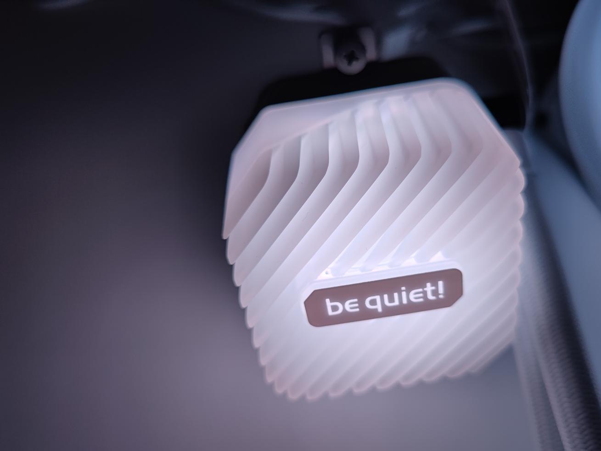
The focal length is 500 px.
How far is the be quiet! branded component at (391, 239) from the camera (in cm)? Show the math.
Opposite edges: (373, 90), (373, 389)
Physical span ≈ 8.6 cm
Span in pixels = 389 - 90 = 299 px
Distance from the camera = focal length × physical span / span in pixels = 500 × 8.6 / 299 = 14.4 cm
